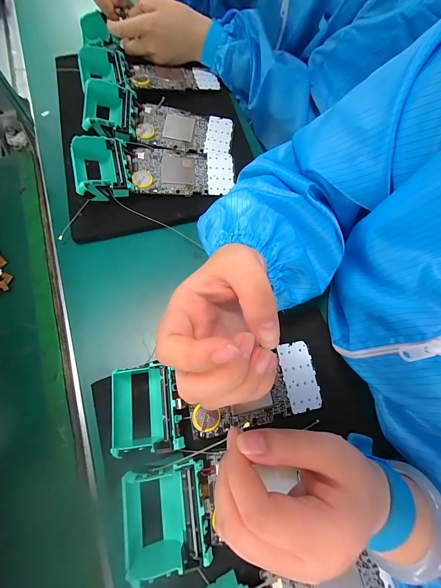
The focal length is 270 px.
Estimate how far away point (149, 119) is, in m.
0.330
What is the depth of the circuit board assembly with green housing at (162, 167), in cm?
32.9
